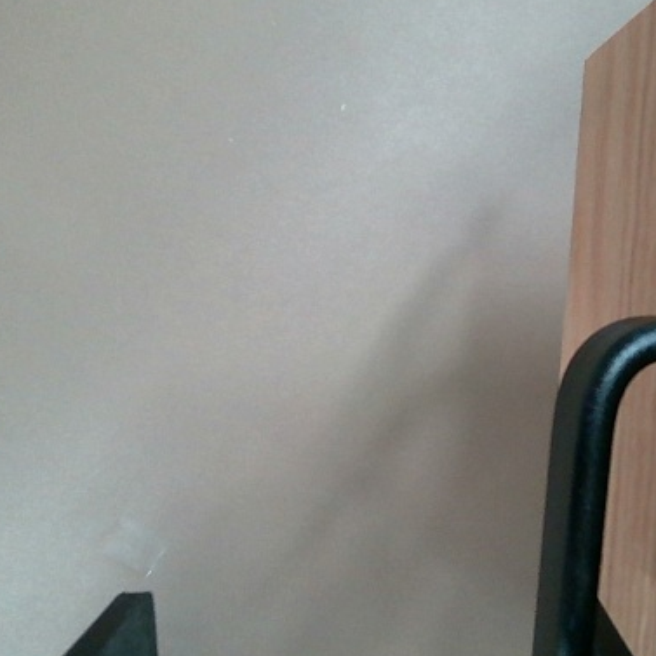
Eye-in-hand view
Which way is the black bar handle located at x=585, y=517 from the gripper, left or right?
Right
